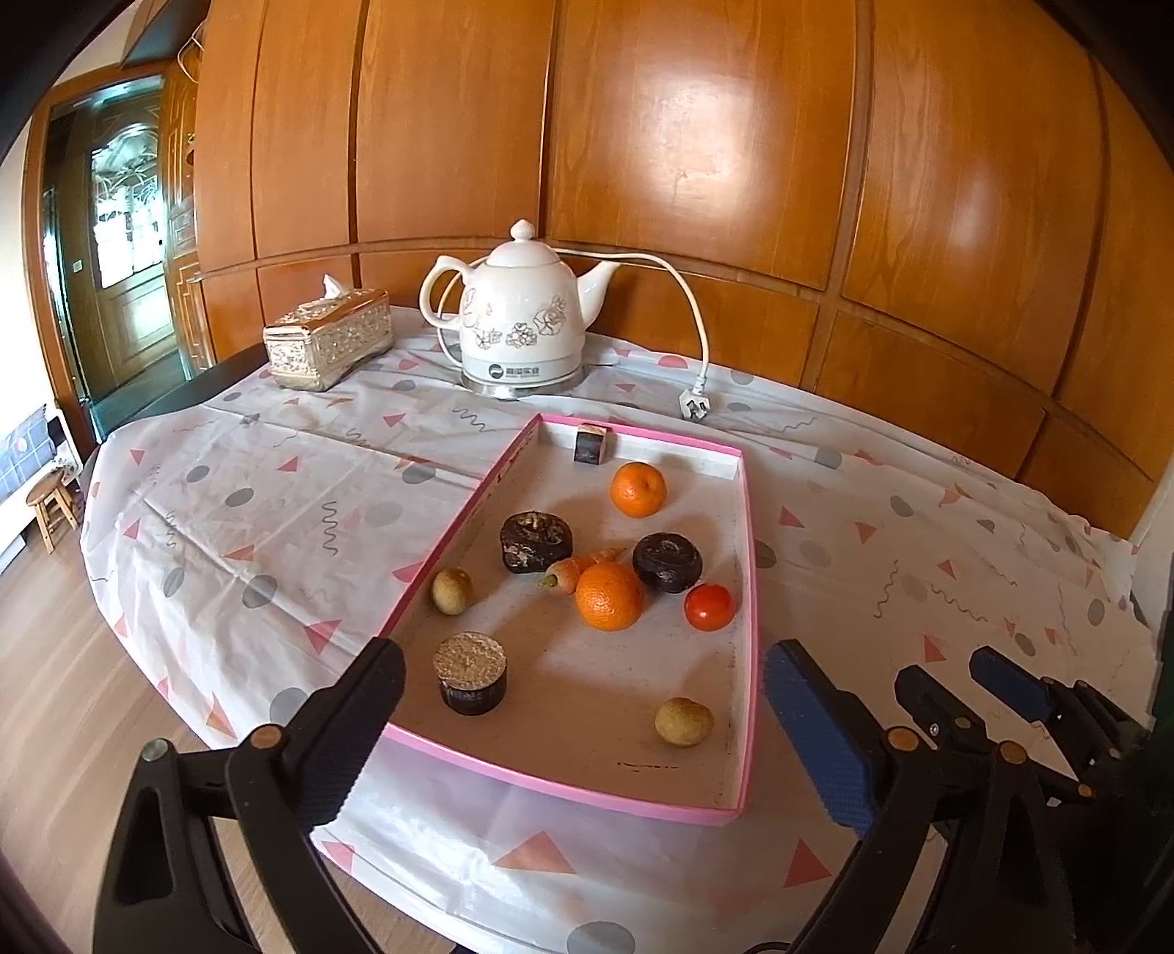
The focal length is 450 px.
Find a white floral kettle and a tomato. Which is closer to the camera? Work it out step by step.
White floral kettle: at (523, 319), depth ≈ 43.6 cm
Tomato: at (706, 604), depth ≈ 24.5 cm
Depths: 24.5 < 43.6
Answer: tomato
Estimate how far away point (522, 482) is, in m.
0.359
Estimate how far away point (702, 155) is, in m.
0.394
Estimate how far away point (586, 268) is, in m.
0.532
